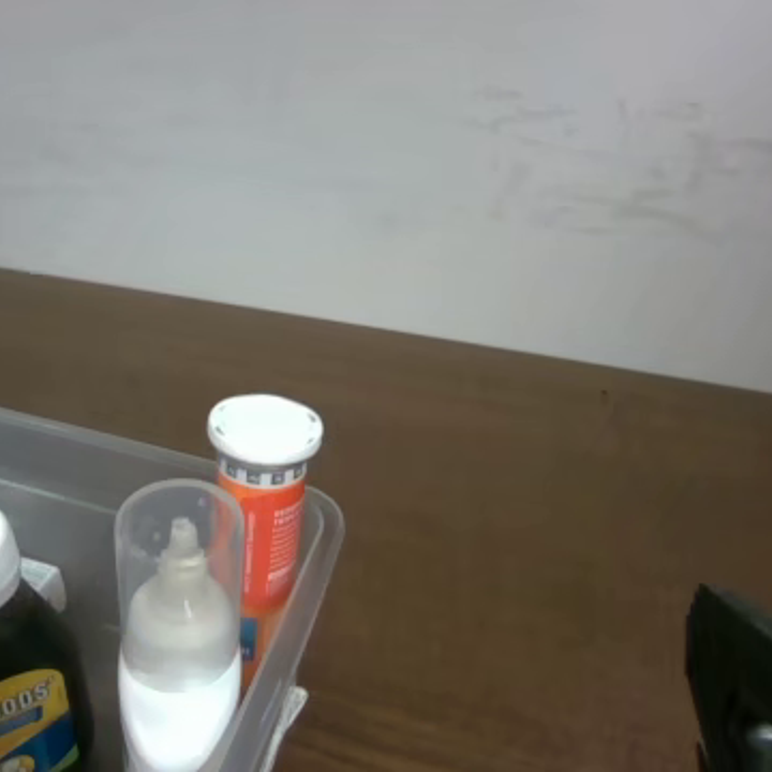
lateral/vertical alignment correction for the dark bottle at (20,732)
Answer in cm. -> 8.5 to the left, 11.4 down
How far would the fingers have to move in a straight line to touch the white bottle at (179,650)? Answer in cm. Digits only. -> 8.3
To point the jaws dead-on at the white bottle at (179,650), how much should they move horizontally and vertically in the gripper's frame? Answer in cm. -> 2.9 to the left, 5.7 down
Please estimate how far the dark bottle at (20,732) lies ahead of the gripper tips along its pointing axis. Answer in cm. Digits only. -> 7.5
